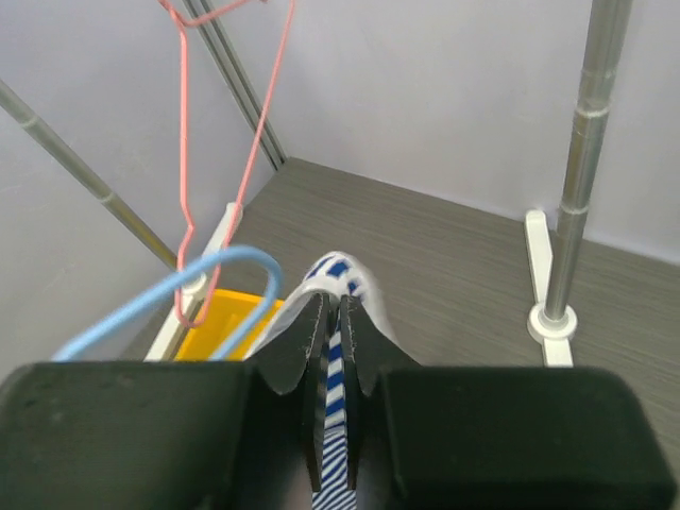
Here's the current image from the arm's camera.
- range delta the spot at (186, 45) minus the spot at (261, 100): -152 mm.
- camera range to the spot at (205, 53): 704 mm.
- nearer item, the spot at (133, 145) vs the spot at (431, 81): The spot at (431, 81).
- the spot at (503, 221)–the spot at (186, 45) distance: 579 mm.
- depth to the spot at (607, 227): 604 mm.
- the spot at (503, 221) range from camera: 682 mm.
